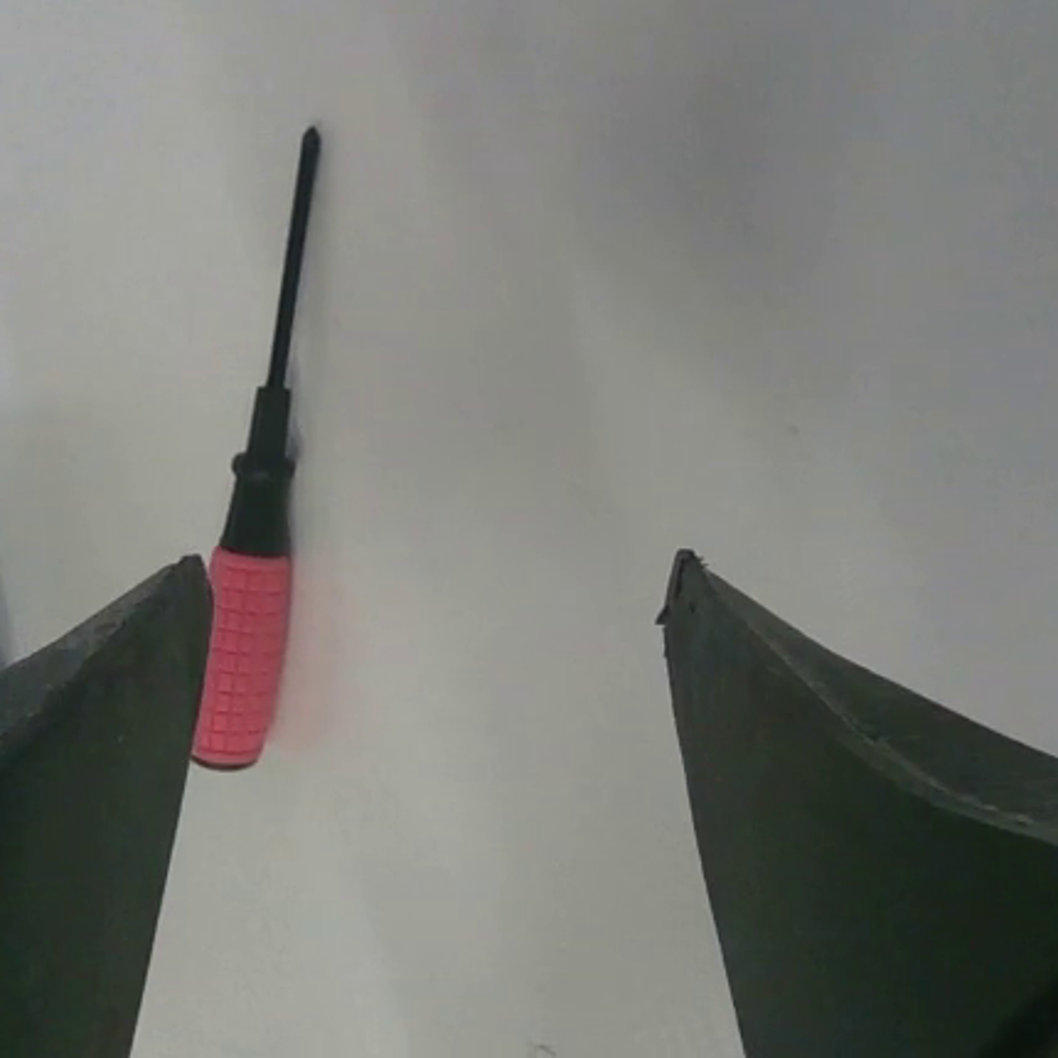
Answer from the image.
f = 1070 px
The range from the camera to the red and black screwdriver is 25.5 cm.
